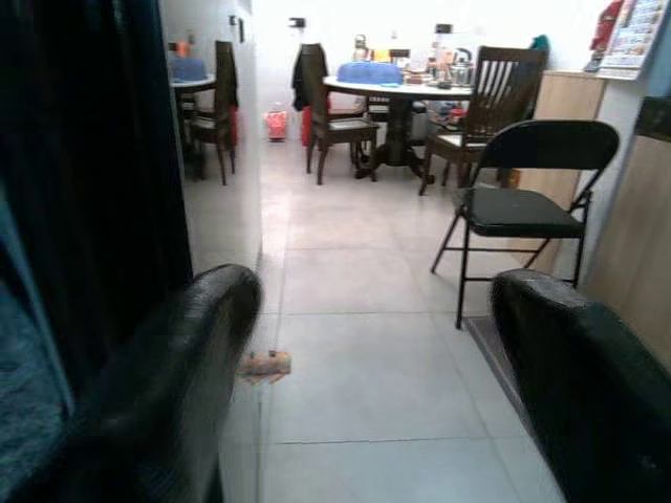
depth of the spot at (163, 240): 260 millimeters
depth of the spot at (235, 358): 88 millimeters
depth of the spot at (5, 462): 252 millimeters
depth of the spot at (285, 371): 1312 millimeters
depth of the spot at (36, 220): 206 millimeters
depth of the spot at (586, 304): 75 millimeters
